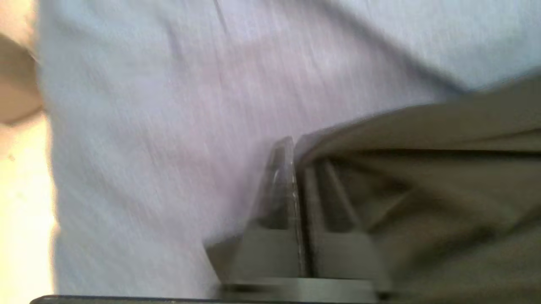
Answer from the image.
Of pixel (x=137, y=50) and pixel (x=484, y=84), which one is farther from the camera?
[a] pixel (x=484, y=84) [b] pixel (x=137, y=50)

b

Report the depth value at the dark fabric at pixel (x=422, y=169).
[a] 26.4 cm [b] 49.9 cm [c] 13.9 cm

c

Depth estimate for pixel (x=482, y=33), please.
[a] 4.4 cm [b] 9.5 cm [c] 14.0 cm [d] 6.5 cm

c

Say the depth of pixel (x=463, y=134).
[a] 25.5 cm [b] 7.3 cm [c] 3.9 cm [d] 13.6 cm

d

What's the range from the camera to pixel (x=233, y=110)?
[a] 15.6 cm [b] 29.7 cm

a

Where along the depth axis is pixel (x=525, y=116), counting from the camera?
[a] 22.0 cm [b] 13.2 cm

b

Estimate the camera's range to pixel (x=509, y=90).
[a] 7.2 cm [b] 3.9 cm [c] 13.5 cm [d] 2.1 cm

c

